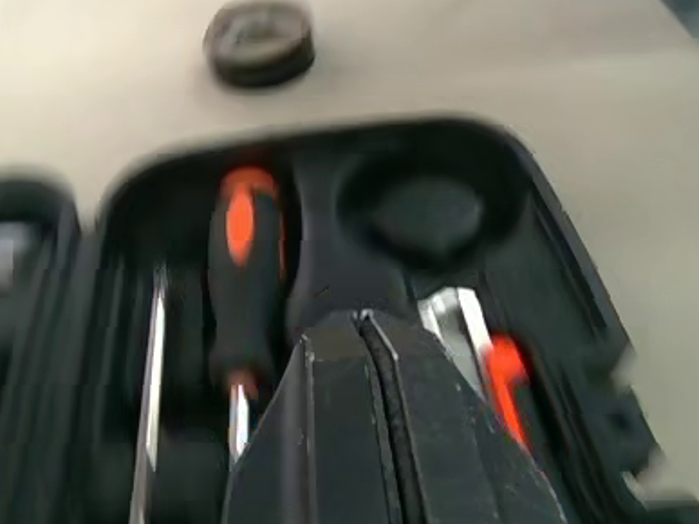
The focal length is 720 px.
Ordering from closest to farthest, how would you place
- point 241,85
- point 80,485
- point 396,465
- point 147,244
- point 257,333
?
point 396,465 → point 80,485 → point 257,333 → point 147,244 → point 241,85

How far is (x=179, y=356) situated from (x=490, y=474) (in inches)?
5.82

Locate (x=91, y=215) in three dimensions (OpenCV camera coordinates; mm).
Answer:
(-101, -18, 274)

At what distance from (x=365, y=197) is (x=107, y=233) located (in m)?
0.084

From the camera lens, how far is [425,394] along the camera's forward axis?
0.235 ft

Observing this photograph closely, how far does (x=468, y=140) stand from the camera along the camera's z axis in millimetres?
241

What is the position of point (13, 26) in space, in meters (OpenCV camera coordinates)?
(-0.188, -0.132, 0.393)

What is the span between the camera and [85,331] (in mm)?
197

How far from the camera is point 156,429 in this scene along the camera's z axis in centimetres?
18.0

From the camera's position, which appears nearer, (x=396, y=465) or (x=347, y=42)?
(x=396, y=465)

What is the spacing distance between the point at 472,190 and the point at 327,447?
18.1 cm

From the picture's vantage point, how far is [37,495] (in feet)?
0.531

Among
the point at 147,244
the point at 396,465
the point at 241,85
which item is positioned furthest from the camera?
the point at 241,85

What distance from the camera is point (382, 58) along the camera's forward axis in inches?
13.00

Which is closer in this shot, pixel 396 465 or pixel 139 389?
pixel 396 465

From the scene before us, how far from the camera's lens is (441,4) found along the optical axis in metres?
0.357

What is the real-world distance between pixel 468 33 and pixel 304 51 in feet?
0.249

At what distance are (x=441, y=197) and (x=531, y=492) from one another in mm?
176

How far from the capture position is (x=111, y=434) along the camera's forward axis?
0.181 meters

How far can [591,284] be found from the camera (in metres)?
0.192

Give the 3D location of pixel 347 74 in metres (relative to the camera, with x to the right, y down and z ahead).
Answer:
(-0.001, -0.083, 0.324)

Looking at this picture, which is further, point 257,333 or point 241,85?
point 241,85

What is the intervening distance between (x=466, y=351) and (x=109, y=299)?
0.106m
